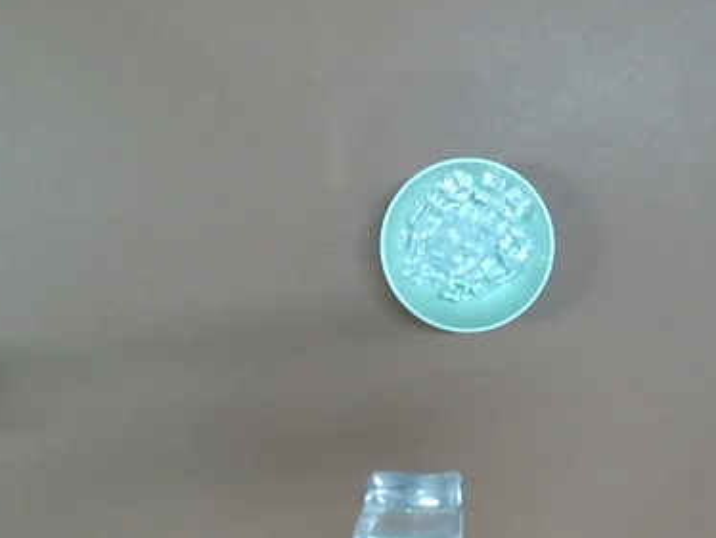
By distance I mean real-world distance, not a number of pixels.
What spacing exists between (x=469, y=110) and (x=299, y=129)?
14.1 cm

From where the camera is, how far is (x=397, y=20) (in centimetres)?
60.9

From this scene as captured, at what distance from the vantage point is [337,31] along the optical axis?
61.7 cm

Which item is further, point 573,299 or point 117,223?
point 117,223

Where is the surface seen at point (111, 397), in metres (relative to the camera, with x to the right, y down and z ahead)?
(-0.214, 0.114, 0.680)

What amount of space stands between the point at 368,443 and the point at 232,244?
0.681 ft

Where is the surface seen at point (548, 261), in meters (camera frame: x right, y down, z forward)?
(0.149, -0.006, 0.567)

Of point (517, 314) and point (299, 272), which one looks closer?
point (517, 314)

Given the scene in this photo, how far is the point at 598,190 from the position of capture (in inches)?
23.59

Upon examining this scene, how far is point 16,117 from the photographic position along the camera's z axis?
66.4 cm

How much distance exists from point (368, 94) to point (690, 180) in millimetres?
274

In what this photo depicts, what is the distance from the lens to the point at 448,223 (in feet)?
1.953

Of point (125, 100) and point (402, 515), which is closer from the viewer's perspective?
point (402, 515)

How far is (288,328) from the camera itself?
65.0cm

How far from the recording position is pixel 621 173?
0.595 metres

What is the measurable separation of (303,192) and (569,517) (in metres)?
0.368

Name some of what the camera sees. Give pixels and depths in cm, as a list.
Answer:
- bowl (469, 246): 59.5 cm

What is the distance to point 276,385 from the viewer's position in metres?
0.658
